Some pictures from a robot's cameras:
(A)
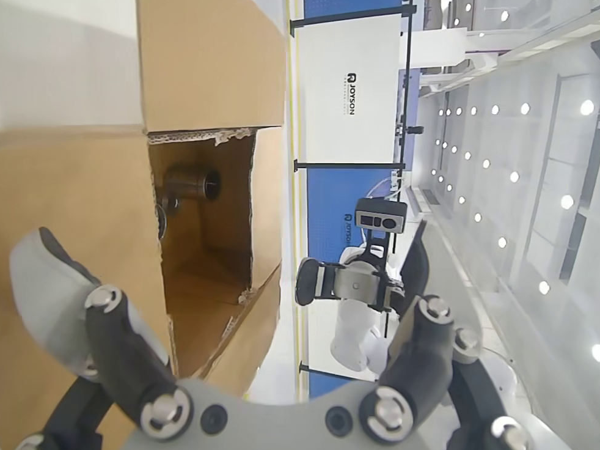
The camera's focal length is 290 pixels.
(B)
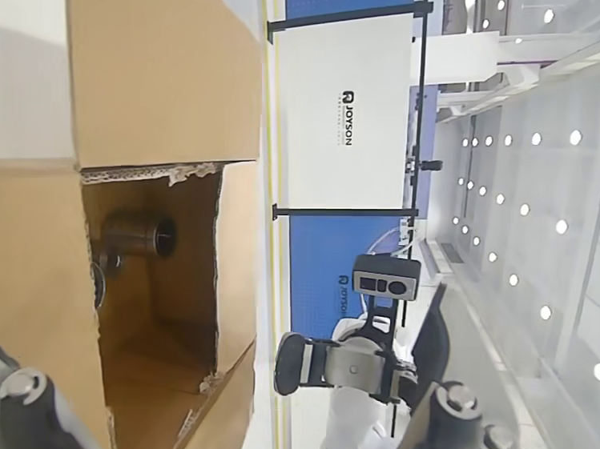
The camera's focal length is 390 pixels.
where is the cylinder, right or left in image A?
left
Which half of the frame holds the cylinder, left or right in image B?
left
